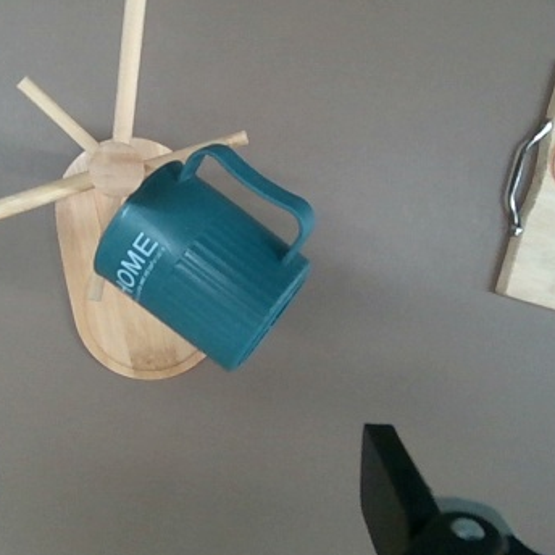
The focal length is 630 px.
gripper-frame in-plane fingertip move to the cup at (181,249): 0.007 meters to the left; 0.037 meters up.
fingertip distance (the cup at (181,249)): 0.157 meters.
